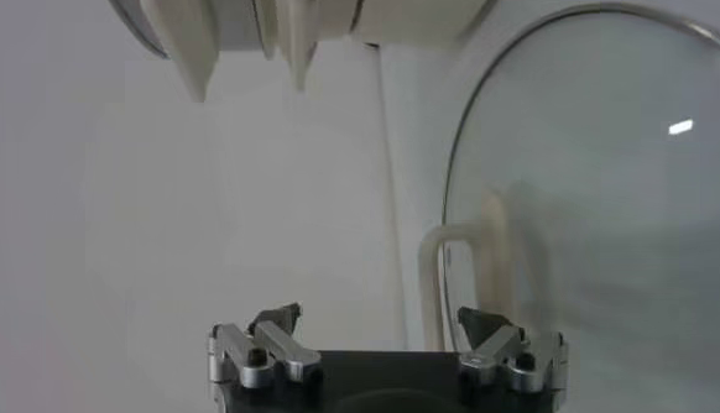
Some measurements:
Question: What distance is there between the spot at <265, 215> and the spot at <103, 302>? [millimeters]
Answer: Estimated: 223 millimeters.

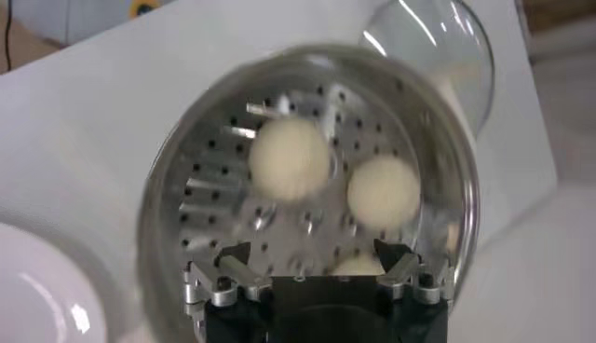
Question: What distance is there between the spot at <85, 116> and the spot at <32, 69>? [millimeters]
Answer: Estimated: 69 millimeters.

